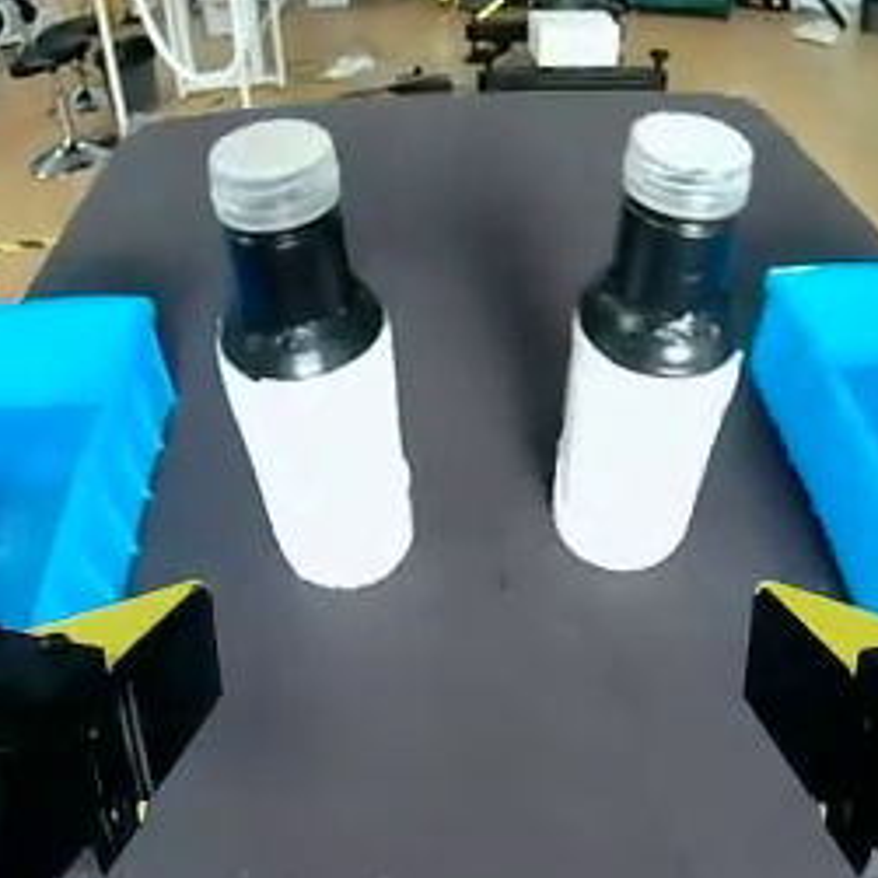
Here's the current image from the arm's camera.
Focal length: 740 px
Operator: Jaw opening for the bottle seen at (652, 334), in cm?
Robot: 5.9
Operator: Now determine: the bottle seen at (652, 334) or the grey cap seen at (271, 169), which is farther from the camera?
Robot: bottle
